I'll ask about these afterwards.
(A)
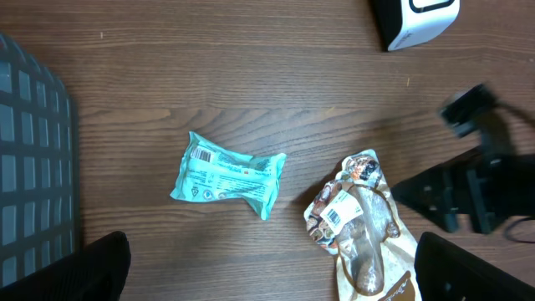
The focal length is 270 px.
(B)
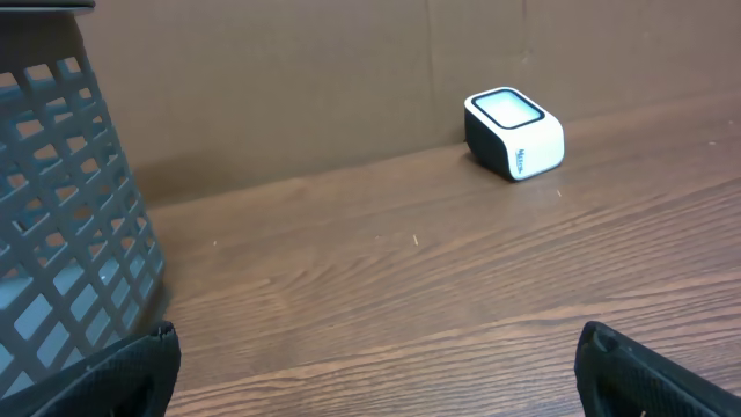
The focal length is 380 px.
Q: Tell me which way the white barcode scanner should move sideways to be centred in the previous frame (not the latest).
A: left
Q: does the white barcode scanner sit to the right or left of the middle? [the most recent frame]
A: right
